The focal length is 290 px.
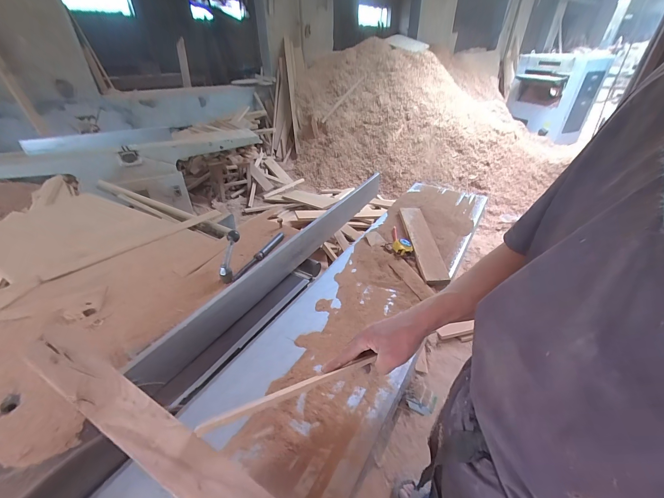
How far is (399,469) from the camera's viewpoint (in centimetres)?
112.3

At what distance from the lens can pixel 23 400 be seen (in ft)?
1.71

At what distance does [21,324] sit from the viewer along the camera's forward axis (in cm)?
66.3

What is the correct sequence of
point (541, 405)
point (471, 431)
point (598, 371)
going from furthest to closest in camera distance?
point (471, 431) → point (541, 405) → point (598, 371)

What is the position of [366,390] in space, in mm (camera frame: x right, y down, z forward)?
(63, 261, 539)

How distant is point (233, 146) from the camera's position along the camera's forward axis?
2250mm

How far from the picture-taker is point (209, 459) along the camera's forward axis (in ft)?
1.19

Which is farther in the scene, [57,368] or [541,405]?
[57,368]

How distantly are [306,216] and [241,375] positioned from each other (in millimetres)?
1664

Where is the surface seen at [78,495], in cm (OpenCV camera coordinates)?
(-34.5, 33.5, 39.7)

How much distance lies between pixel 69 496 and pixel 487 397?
21.63 inches

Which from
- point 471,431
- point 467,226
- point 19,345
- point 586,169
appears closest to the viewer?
point 586,169

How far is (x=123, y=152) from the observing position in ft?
6.23

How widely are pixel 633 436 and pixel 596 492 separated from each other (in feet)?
0.18

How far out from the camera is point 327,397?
0.52m

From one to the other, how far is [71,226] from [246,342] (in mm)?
987

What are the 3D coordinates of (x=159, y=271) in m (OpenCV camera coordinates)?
(-0.478, 0.064, 0.809)

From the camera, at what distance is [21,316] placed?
681mm

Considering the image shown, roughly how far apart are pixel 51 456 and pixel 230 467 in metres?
0.32

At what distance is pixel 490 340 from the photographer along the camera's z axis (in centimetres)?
32.2

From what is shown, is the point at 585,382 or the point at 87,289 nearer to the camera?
the point at 585,382

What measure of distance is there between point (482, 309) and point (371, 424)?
0.28 meters
